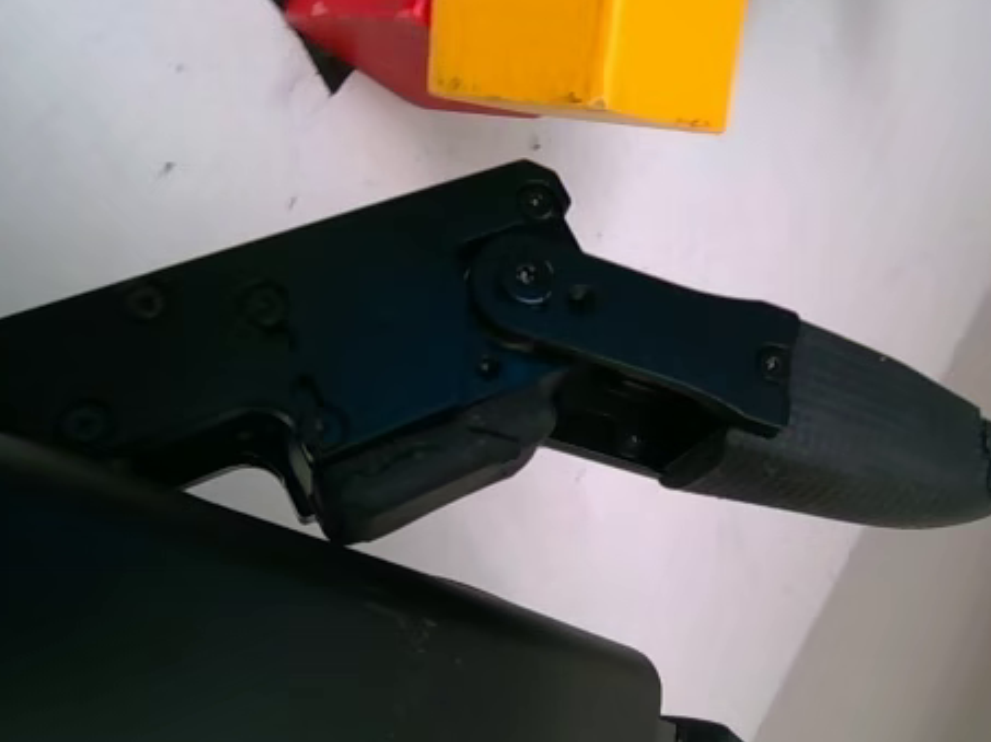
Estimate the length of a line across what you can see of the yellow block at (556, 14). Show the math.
Real span ~ 6.1 cm
Endpoints: (435, 9), (741, 24)
Span in the image = sqrt((741 - 435)**2 + (24 - 9)**2) = 306 px
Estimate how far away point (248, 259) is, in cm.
8.0
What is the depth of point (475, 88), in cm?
16.6
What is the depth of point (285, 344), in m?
0.080
